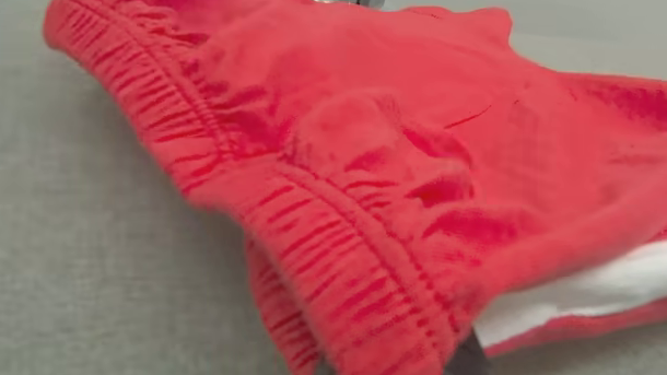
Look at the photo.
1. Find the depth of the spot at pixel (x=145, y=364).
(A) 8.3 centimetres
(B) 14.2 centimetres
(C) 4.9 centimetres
B
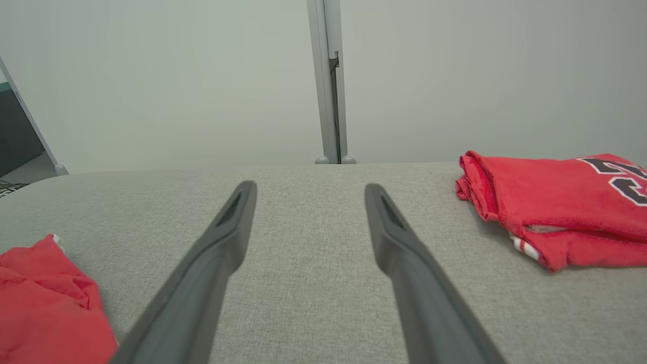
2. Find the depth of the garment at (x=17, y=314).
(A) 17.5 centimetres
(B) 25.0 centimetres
A
